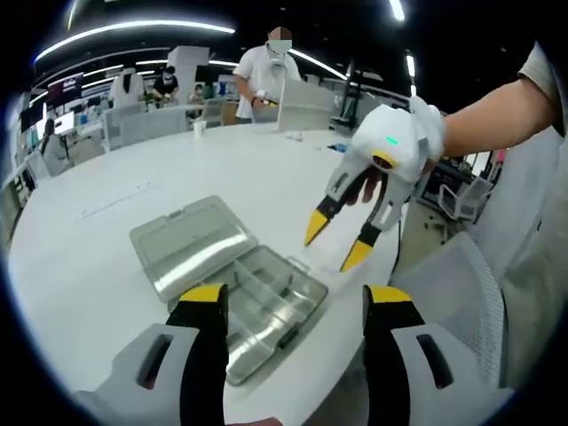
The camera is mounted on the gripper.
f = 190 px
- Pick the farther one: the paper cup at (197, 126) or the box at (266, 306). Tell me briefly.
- the paper cup
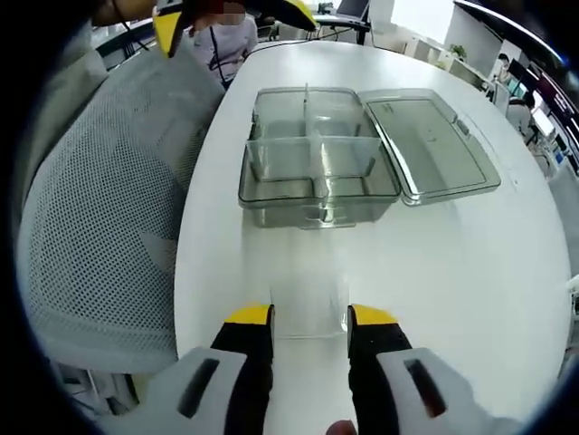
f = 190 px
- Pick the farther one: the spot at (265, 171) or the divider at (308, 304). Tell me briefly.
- the spot at (265, 171)
